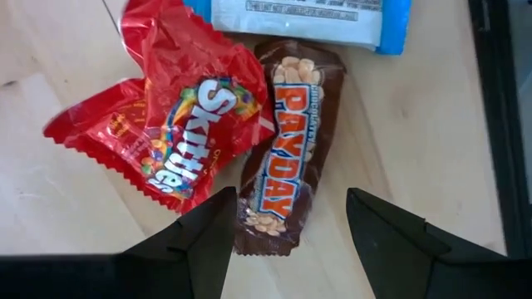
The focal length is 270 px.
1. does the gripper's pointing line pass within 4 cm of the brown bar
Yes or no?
Yes.
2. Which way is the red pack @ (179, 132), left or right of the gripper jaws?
left
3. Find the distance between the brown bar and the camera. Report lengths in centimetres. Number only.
11
